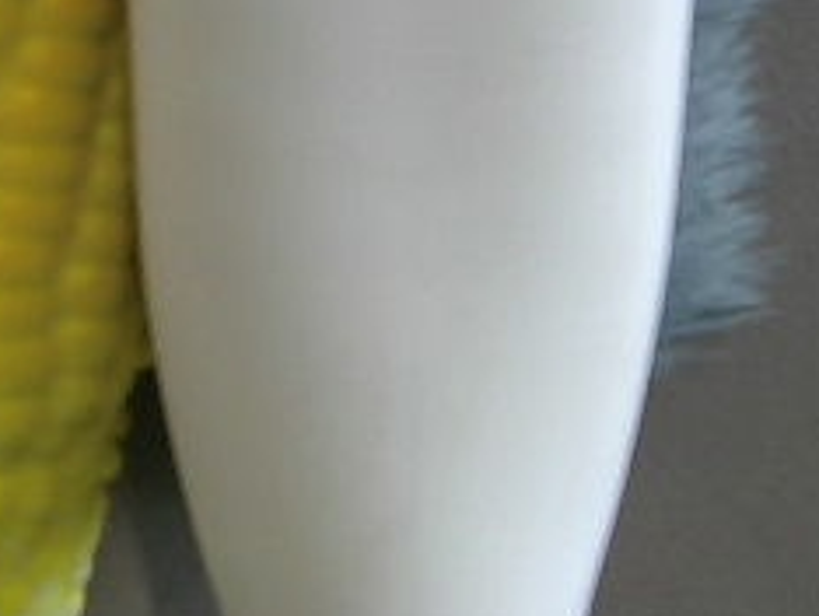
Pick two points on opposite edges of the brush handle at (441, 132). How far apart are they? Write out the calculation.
True span ~ 3.4 cm
Opposite edges: (138, 132), (677, 132)
Span in the image = 677 - 138 = 539 px
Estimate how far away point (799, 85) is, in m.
0.159
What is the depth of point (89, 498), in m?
0.132
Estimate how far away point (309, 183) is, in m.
0.096
